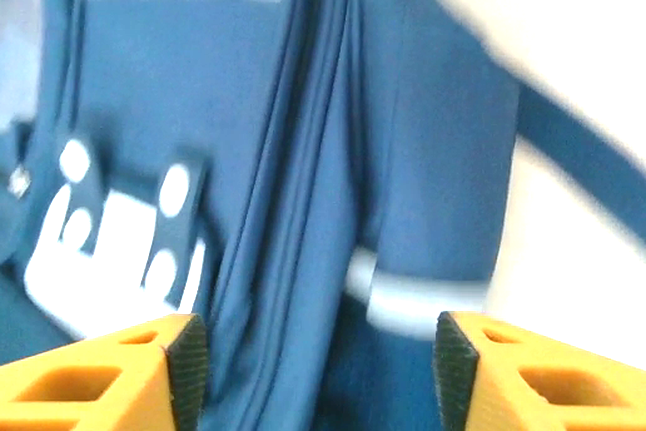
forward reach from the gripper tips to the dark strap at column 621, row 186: 3.7 inches.
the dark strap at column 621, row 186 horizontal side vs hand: Right.
